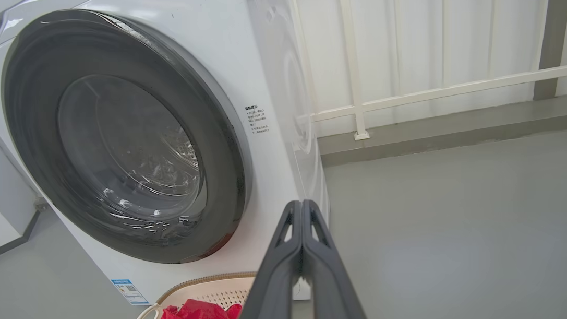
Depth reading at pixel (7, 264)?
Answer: That's 120.4 cm.
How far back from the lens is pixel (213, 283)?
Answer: It's about 58.7 cm away.
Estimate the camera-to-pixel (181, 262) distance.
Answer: Close to 55.5 cm.
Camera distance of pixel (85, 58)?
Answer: It's roughly 39.8 cm from the lens.
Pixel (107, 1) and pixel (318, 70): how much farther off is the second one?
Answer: 83.0 cm farther.
